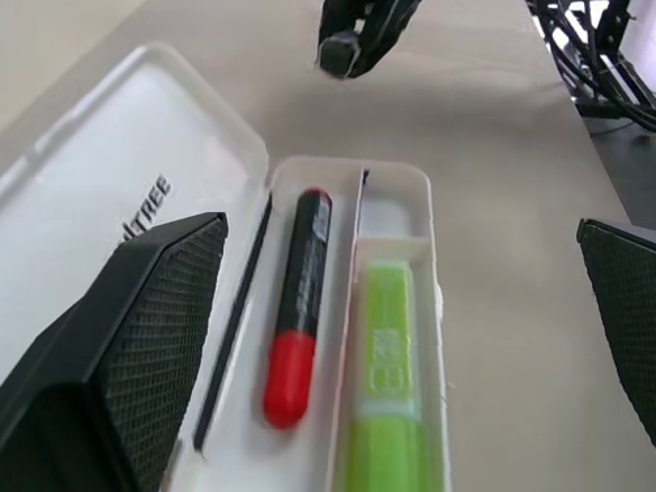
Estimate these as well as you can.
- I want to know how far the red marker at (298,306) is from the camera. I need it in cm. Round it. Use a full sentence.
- From the viewpoint of this photo, the red marker at (298,306) is 22 centimeters away.
